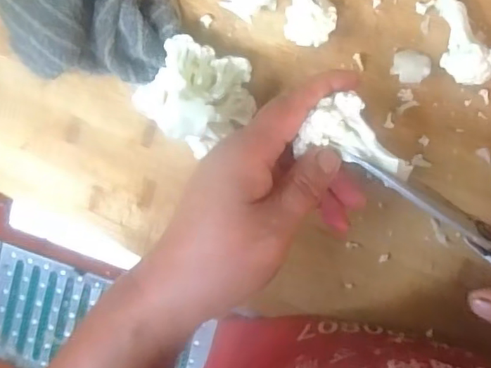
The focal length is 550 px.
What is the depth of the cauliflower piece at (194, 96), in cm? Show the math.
Edges: (164, 47), (255, 113)
True span: about 7.1 cm
Span in the image = sqrt((255 - 164)^2 + (113 - 47)^2) = 112 px
Depth = focal length * true span / span in the image = 550 * 7.1 / 112 = 34.9 cm
